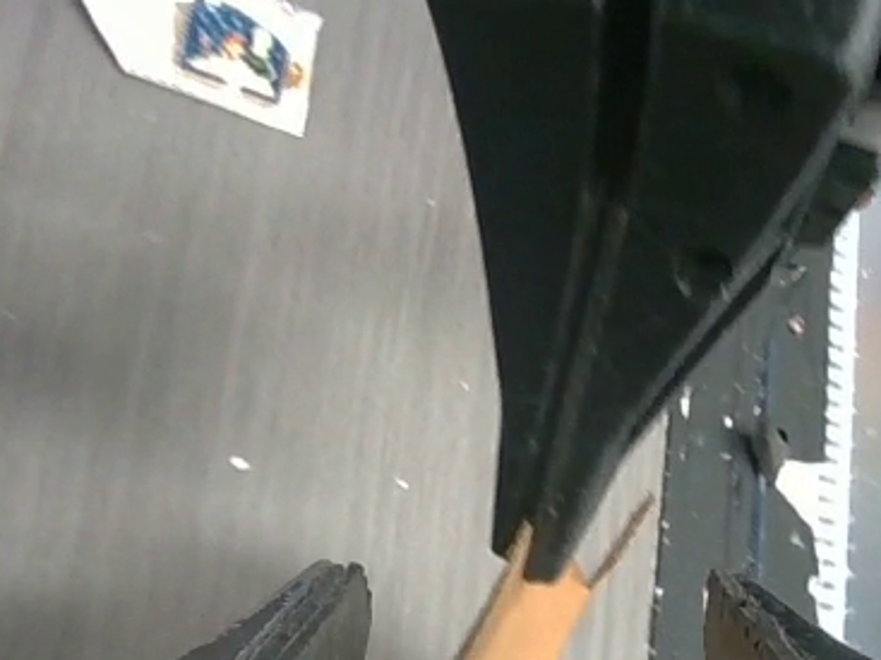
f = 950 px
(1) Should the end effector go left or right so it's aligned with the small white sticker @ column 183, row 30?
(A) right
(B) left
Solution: B
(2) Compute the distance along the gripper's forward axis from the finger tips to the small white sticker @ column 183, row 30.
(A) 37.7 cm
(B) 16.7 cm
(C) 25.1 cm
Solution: C
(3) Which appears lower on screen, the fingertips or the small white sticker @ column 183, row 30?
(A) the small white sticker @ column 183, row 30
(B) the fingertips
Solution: B
